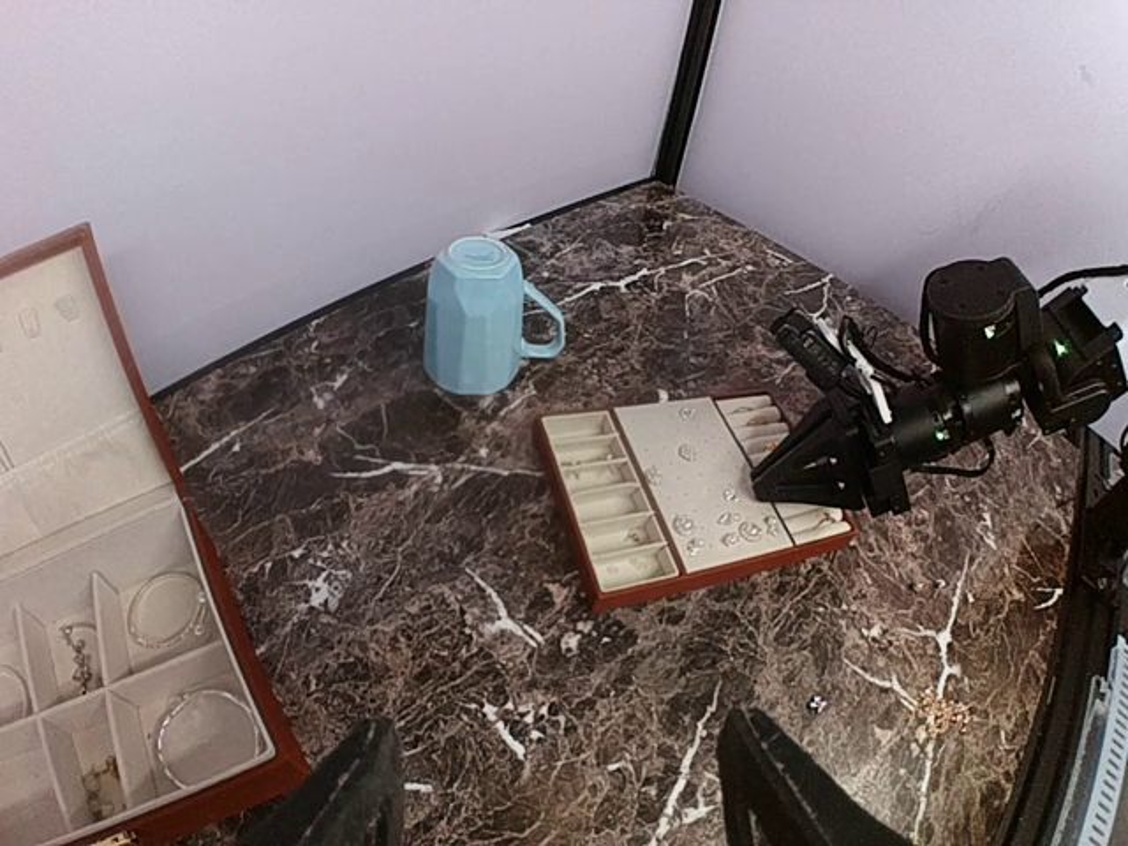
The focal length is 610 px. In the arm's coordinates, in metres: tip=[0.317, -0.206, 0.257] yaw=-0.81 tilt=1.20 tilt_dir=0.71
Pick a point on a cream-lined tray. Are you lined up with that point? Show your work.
Cream-lined tray: at (667, 519)
Going straight down, the gripper lands: below the picture
Gap right in the picture ≈ 0.102 m
Gap up in the picture ≈ 0.210 m
Picture right, in the arm's axes = (cos(yaw), sin(yaw)) = (cos(-0.81), sin(-0.81)) = (0.689, -0.724)
Picture up, in the arm's axes = (-sin(yaw), cos(yaw)) = (0.724, 0.689)
Move = gap right × picture right + gap up × picture up = 0.102 × (0.689, -0.724) + 0.210 × (0.724, 0.689) = (0.222, 0.071) m
Goal = tip + move = (0.317, -0.206) + (0.222, 0.071) = (0.539, -0.135) m
Distance to move = √(0.222² + 0.071²) = 0.233 m
Lined up (within 0.02 m)? 0.233 ≥ 0.02, so no
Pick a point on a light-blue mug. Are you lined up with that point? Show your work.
Light-blue mug: at (476, 344)
Going straight down, the gripper lands: below the picture
Gap right in the picture ≈ -0.037 m
Gap up in the picture ≈ 0.337 m
Picture right, in the arm's axes = (cos(yaw), sin(yaw)) = (cos(-0.81), sin(-0.81)) = (0.689, -0.724)
Picture up, in the arm's axes = (-sin(yaw), cos(yaw)) = (0.724, 0.689)
Move = gap right × picture right + gap up × picture up = -0.037 × (0.689, -0.724) + 0.337 × (0.724, 0.689) = (0.218, 0.259) m
Goal = tip + move = (0.317, -0.206) + (0.218, 0.259) = (0.535, 0.053) m
Distance to move = √(0.218² + 0.259²) = 0.339 m
Lined up (within 0.02 m)? 0.339 ≥ 0.02, so no
